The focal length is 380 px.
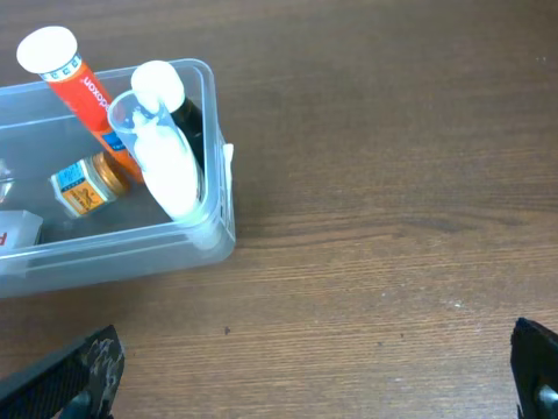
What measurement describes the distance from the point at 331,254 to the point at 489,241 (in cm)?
12.9

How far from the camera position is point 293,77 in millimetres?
387

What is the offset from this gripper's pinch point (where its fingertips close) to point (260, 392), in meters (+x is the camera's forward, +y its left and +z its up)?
(0.178, 0.018, -0.097)

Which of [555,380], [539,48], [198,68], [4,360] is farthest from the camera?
[539,48]

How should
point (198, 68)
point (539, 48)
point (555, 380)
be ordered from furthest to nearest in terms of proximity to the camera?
1. point (539, 48)
2. point (198, 68)
3. point (555, 380)

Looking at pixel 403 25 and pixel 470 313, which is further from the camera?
pixel 403 25

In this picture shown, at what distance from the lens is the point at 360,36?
399 mm

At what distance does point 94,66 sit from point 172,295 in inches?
11.02

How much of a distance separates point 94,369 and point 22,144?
0.325 metres

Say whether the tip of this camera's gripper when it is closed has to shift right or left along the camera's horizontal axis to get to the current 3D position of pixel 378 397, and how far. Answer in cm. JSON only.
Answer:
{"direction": "right", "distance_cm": 6.5}

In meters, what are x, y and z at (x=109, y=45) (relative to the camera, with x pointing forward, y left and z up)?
(0.437, 0.191, 0.186)

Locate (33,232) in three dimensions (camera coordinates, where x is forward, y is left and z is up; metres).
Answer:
(0.326, 0.205, -0.019)

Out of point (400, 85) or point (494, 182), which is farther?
point (400, 85)

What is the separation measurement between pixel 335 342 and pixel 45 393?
0.775ft

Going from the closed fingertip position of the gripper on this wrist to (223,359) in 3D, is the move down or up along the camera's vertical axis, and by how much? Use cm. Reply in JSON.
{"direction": "down", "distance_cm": 7.7}

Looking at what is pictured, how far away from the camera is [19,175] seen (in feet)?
1.224

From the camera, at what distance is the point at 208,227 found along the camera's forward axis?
0.241m

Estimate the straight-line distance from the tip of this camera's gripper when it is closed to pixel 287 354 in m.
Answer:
0.200

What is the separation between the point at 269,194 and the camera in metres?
0.336

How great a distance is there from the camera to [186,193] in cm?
23.8

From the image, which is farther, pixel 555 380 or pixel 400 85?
pixel 400 85

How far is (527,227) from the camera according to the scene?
0.970 ft

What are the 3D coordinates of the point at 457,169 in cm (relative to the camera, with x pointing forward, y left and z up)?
(32.4, -15.8, 3.5)

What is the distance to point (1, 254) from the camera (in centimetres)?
23.9

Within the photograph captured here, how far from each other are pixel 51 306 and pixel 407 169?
12.68 inches

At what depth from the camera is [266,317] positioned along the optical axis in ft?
0.964

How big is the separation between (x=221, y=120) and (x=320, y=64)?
0.389 ft
